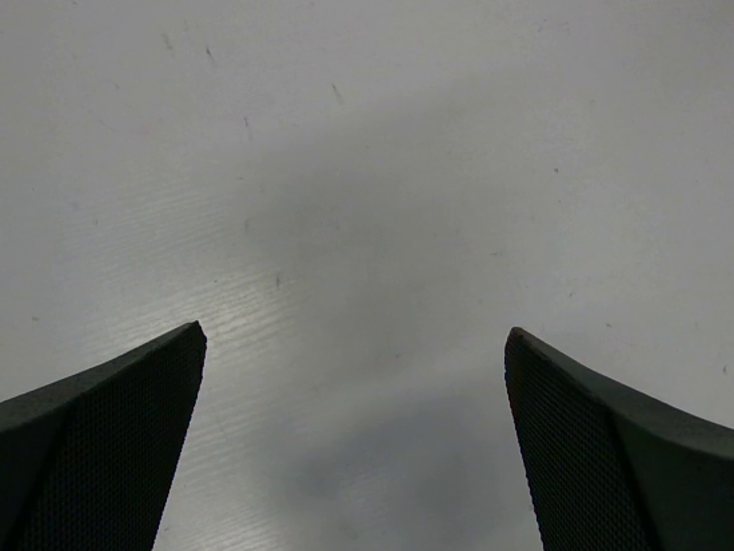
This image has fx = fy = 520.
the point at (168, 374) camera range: 12.5 centimeters
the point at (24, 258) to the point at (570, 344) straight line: 34.3 centimeters
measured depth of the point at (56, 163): 32.0 centimeters
